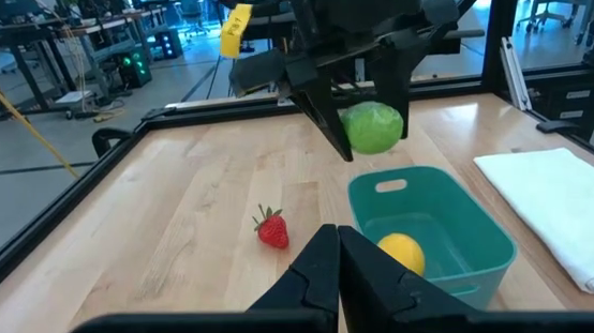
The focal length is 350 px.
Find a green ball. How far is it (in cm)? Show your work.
Location: (373, 126)
Edge pixels: (347, 136), (401, 116)
Size in pixels = sqrt((401 - 347)^2 + (136 - 116)^2) = 58 px
Actual size ≈ 4.5 cm
Distance from the camera = focal length * actual size / size in pixels = 350 * 4.5 / 58 = 27.2 cm
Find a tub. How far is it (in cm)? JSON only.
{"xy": [466, 228], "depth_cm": 31.1}
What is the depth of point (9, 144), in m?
3.347
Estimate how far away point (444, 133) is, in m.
0.570
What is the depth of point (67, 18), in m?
3.559
